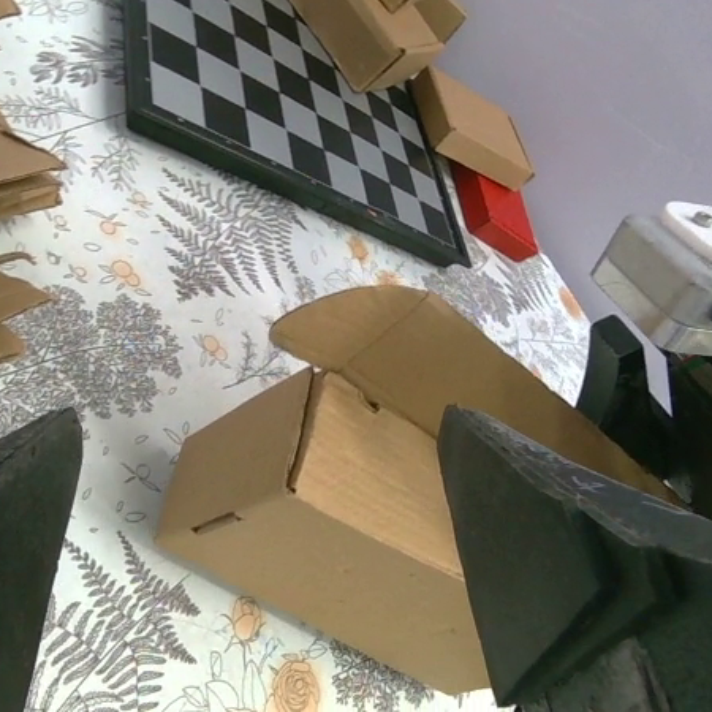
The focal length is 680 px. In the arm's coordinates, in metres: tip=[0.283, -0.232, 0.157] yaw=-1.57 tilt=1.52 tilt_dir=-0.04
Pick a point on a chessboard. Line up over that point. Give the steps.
Chessboard: pixel (241, 98)
Spot straight below the gripper: (7, 581)
Offset right in the picture ≈ 0.071 m
Offset up in the picture ≈ 0.318 m
Picture right, in the arm's axes = (cos(yaw), sin(yaw)) = (cos(-1.57), sin(-1.57)) = (0.001, -1.000)
Picture up, in the arm's axes = (-sin(yaw), cos(yaw)) = (1.000, 0.001)
Move = offset right · picture right + offset up · picture up = 0.071 · (0.001, -1.000) + 0.318 · (1.000, 0.001) = (0.318, -0.071) m
Goal = tip + move = (0.283, -0.232) + (0.318, -0.071) = (0.601, -0.303) m
Distance to move = √(0.318² + (-0.071)²) = 0.326 m
Lined up before moving (within 0.02 m)? 0.326 ≥ 0.02, so no
